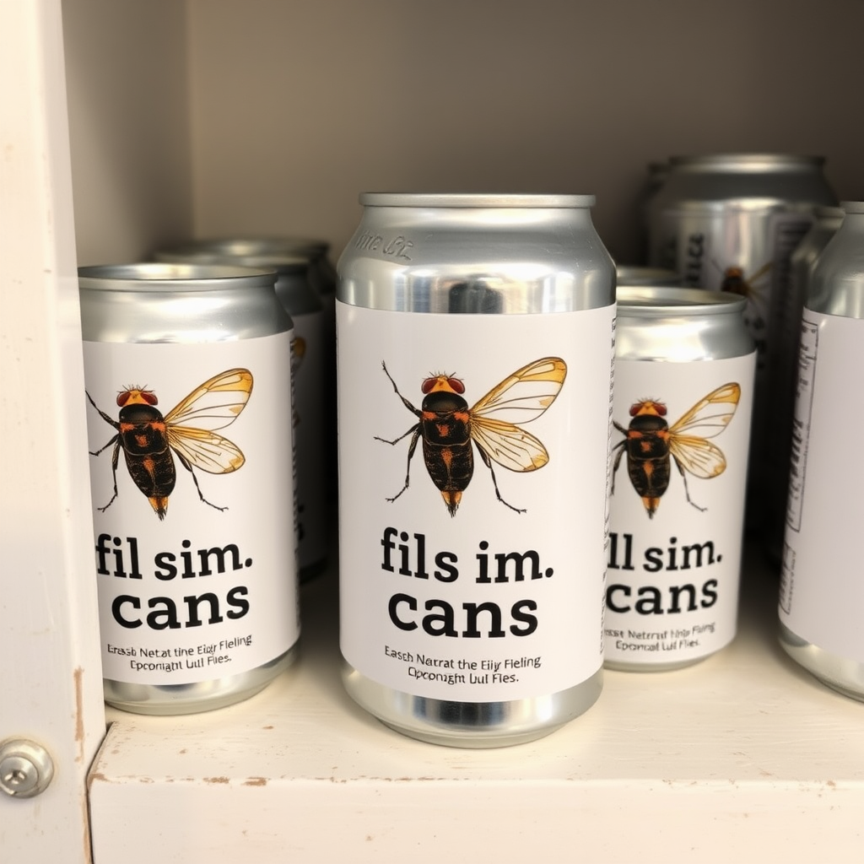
Can you tell me which is farther away, the can lid @ [472, 199] or the spot at [311, 553]?
Answer:
The spot at [311, 553]
How far from the camera would you say the aluminum can @ [523, 453] is?
Answer:
341 millimeters
If I'm looking through this camera, how far away is the spot at [650, 325]?
Answer:
375 millimeters
The spot at [225, 680] is how far from the camera?
Answer:
368 millimeters
Length of the straight line joining the aluminum can @ [523, 453] and the can lid @ [472, 199]?
Answer:
58 millimeters
Please tell me the depth of the spot at [581, 369] as seen from the camera.
Answer:
341 millimeters
How far do you reckon the spot at [225, 680] is from the spot at [581, 369]?
Answer:
116 millimeters
